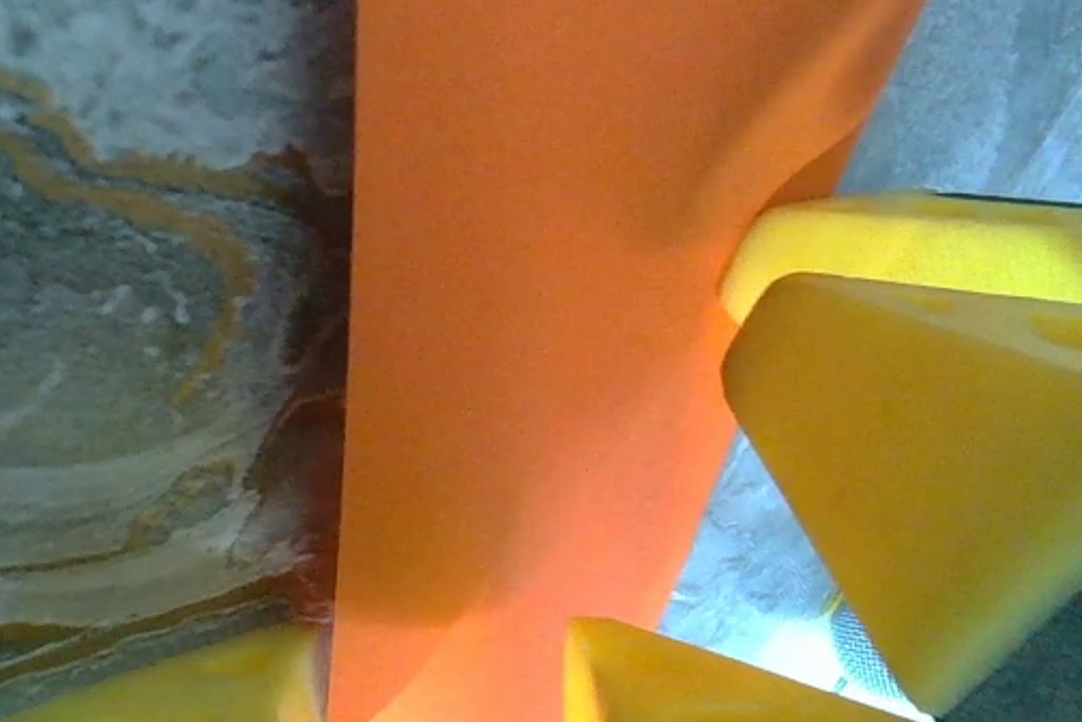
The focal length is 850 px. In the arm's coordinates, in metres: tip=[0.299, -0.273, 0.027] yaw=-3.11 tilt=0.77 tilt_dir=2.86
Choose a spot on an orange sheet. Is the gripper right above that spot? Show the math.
Orange sheet: pixel (630, 37)
Where the gripper would land: (381, 608)
Error right in the image ≈ 0.033 m
Error up in the image ≈ 0.060 m
Image right, in the arm's axes = (cos(yaw), sin(yaw)) = (cos(-3.11), sin(-3.11)) = (-1.000, -0.032)
Image up, in the arm's axes = (-sin(yaw), cos(yaw)) = (0.032, -1.000)
Move = error right × image right + error up × image up = 0.033 × (-1.000, -0.032) + 0.060 × (0.032, -1.000) = (-0.031, -0.061) m
New position = tip + move = (0.299, -0.273) + (-0.031, -0.061) = (0.268, -0.334) m
Length of the move = √((-0.031)² + (-0.061)²) = 0.068 m
Lined up (within 0.02 m)? 0.068 ≥ 0.02, so no
